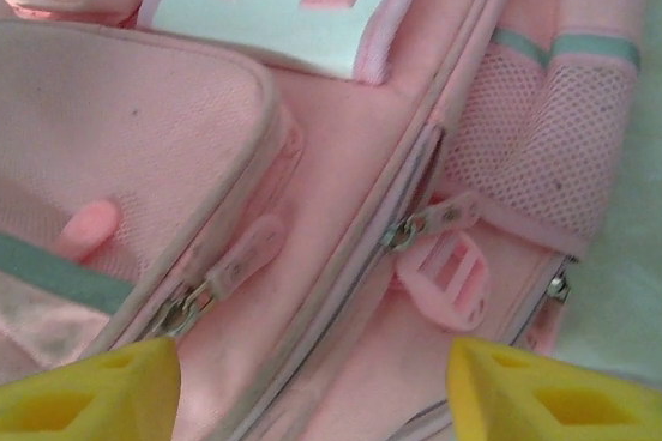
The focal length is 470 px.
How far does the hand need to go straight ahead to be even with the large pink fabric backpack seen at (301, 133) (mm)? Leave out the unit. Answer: 88
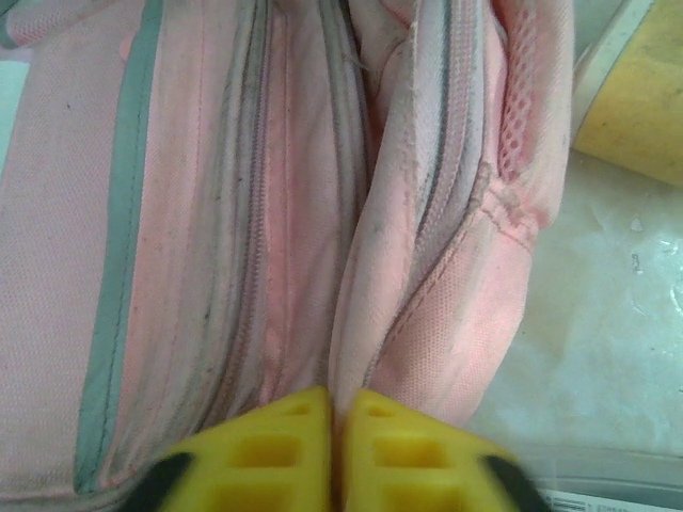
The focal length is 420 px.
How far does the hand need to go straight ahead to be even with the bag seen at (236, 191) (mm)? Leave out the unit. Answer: 75
